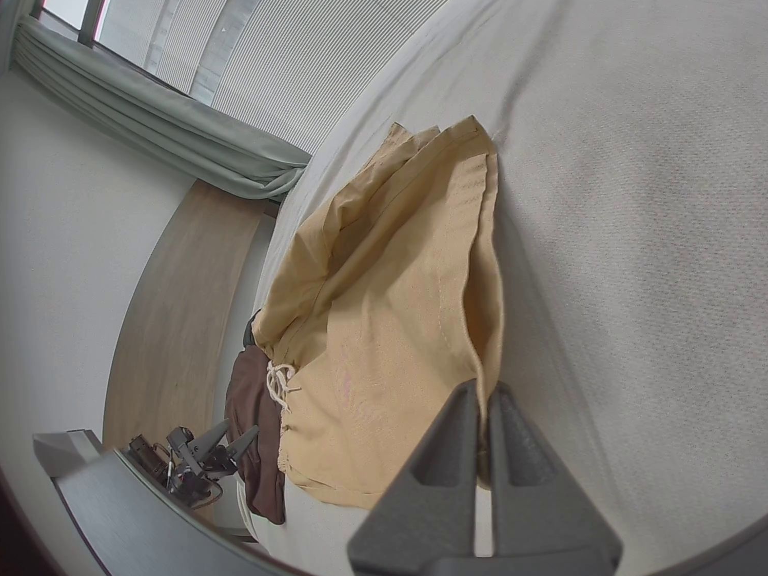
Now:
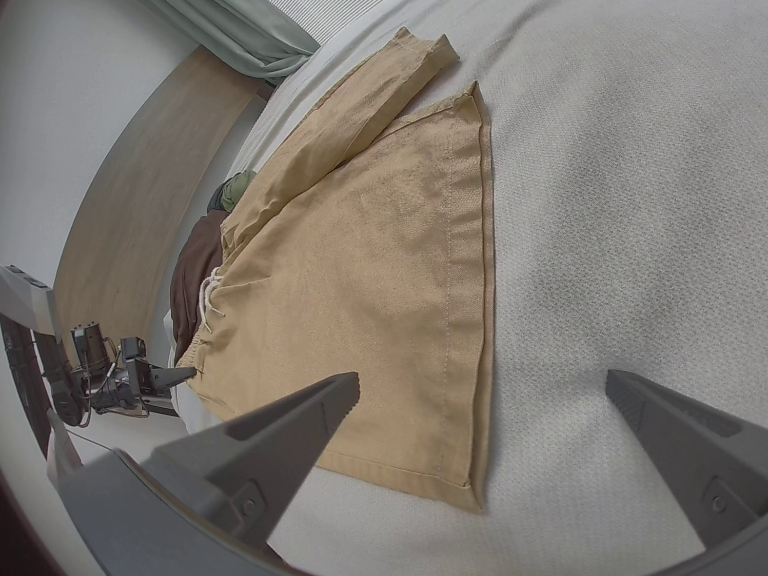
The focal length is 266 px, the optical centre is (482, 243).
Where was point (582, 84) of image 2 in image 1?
[618, 177]
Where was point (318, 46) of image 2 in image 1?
[310, 156]
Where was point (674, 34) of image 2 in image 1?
[690, 76]
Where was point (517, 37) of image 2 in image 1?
[516, 124]
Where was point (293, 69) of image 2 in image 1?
[292, 183]
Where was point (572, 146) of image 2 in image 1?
[636, 267]
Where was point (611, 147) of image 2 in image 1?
[682, 260]
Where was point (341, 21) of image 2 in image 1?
[326, 125]
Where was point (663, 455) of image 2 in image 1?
on the gripper
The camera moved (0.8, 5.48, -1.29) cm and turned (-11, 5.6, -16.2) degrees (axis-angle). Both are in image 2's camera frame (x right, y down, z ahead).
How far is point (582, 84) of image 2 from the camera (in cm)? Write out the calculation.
Same point in image 1: (618, 177)
Lens distortion: too large to triangulate
Depth ≈ 13.6 cm
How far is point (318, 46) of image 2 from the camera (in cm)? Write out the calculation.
Same point in image 1: (310, 156)
Lens distortion: too large to triangulate
Depth ≈ 95.3 cm
